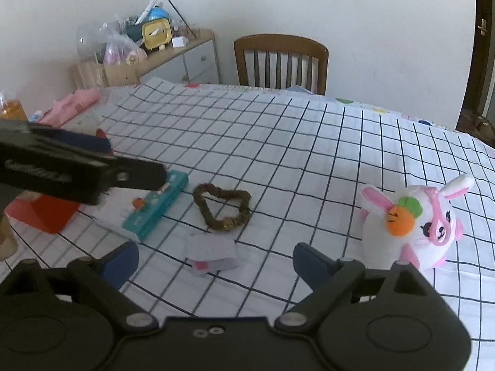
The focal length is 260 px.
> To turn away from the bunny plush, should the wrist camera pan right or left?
left
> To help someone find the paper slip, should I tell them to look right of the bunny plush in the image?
no
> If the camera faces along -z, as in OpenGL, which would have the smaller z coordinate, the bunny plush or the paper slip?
the paper slip
